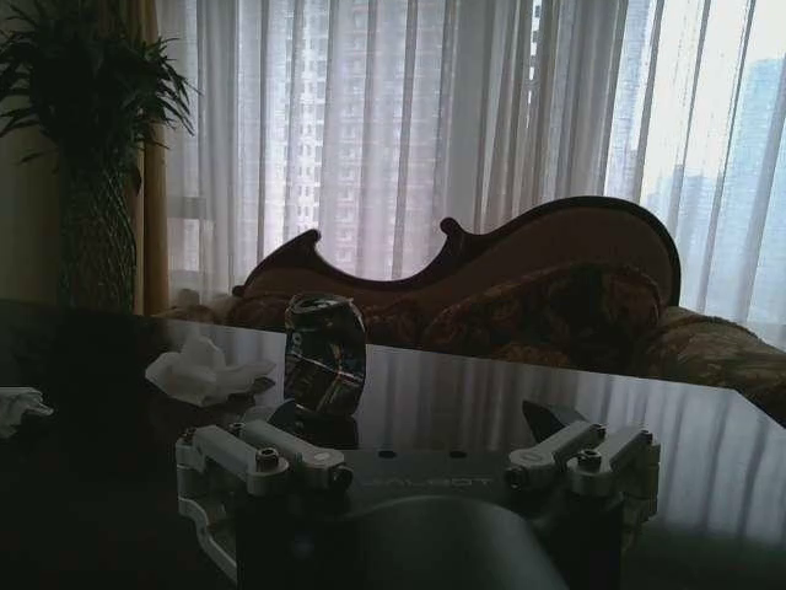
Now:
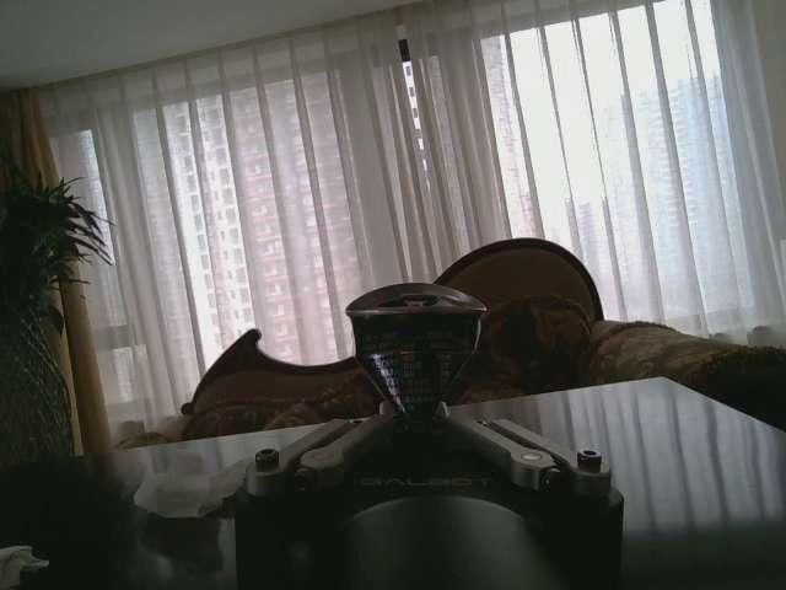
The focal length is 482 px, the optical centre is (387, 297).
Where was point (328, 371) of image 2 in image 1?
[378, 288]
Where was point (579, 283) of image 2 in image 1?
[663, 260]
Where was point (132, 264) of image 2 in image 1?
[213, 140]
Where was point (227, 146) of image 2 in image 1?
[330, 37]
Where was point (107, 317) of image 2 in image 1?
[183, 187]
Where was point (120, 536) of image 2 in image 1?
[129, 401]
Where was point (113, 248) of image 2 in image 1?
[198, 120]
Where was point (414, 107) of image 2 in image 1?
[535, 30]
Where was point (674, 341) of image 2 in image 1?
[754, 349]
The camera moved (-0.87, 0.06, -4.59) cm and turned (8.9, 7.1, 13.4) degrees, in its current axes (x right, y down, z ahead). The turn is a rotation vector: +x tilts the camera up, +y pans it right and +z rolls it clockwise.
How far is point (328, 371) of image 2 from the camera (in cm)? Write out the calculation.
In image 1: (378, 288)
Lens distortion: small
With the camera's turn undone = (378, 288) rotated by (-8.9, -7.1, -13.4) degrees = (325, 372)
Disparity in x = 325 - 328 = -3 px, too small to triangulate
Depth by eye: about 183.6 cm
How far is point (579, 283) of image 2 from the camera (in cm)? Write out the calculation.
In image 1: (663, 260)
Lens distortion: small
With the camera's turn undone = (663, 260) rotated by (-8.9, -7.1, -13.4) degrees = (581, 282)
Disparity in x = 581 - 579 = 2 px, too small to triangulate
Depth by eye: about 173.7 cm
